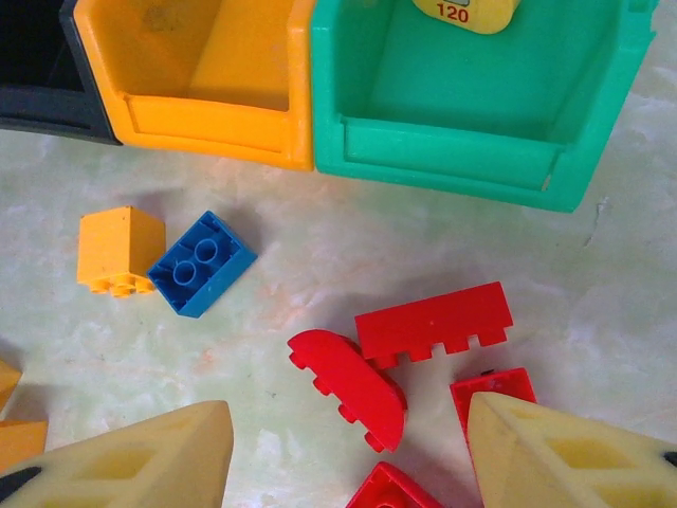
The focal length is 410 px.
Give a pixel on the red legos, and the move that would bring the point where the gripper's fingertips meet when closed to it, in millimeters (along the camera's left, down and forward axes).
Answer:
[434, 323], offset (-37, -8, 80)

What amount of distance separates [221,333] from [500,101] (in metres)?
0.198

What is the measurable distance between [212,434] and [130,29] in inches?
8.94

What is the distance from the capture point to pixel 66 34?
0.674 feet

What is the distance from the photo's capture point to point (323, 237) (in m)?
0.226

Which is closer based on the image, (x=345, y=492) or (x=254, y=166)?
(x=345, y=492)

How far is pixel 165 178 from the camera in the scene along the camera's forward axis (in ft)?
0.849

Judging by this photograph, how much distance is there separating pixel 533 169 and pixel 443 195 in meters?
0.054

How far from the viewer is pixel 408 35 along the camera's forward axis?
24.4 centimetres

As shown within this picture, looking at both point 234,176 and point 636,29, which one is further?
point 234,176

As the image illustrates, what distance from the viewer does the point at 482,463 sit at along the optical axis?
0.280ft

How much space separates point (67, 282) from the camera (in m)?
0.254

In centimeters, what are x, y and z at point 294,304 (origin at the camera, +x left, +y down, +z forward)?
(2.5, 2.6, 22.0)

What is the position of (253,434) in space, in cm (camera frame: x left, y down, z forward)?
(4.5, 9.1, 20.7)

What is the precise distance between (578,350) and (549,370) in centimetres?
1.6

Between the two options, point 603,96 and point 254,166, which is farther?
point 254,166

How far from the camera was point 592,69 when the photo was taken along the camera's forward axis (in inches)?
5.82

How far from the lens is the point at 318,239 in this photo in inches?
8.93
